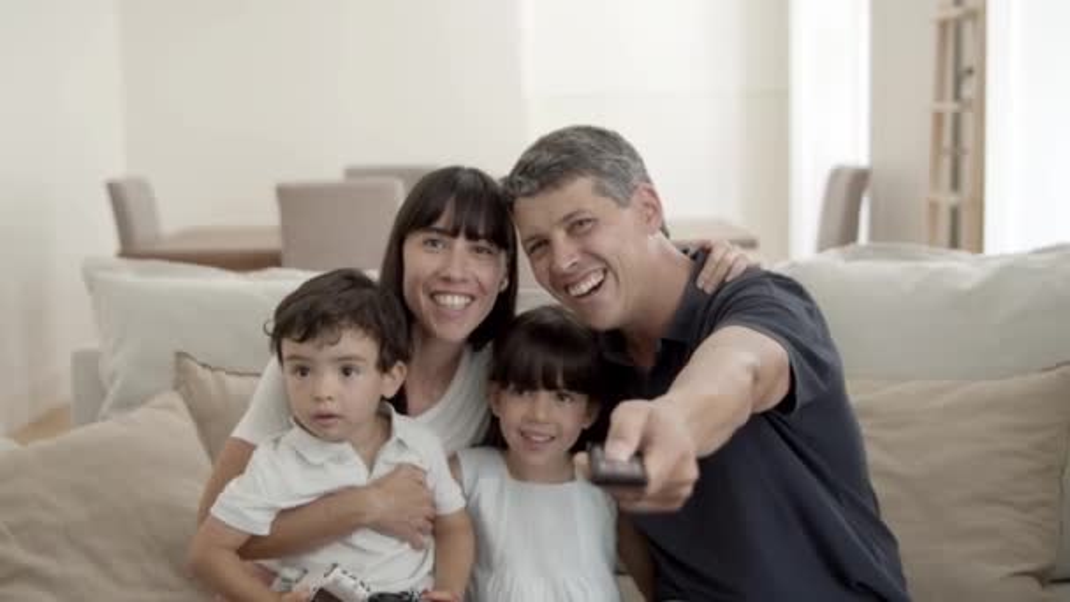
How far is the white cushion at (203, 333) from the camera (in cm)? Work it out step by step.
Edge pixels: (93, 281), (301, 281)
True size ≈ 38.1 cm
Size in the image = 301 − 93 = 208 px
Focal length ≈ 1250 px
Depth = focal length × true size / size in the image = 1250 × 38.1 / 208 = 229.0 cm
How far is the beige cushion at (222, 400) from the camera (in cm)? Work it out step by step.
Edge pixels: (237, 372), (211, 461)
True size ≈ 16.2 cm
Size in the image = √((237 − 211)² + (461 − 372)²) = 93 px
Depth = focal length × true size / size in the image = 1250 × 16.2 / 93 = 217.7 cm
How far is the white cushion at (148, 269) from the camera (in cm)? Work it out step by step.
Edge pixels: (87, 289), (231, 271)
True size ≈ 28.7 cm
Size in the image = √((231 − 87)² + (289 − 271)²) = 145 px
Depth = focal length × true size / size in the image = 1250 × 28.7 / 145 = 247.4 cm
